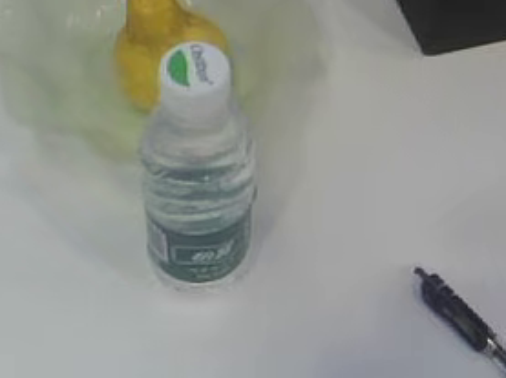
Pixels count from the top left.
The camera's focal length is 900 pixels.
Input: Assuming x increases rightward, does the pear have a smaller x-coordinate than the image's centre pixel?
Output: yes
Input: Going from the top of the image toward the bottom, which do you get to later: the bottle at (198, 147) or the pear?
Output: the bottle
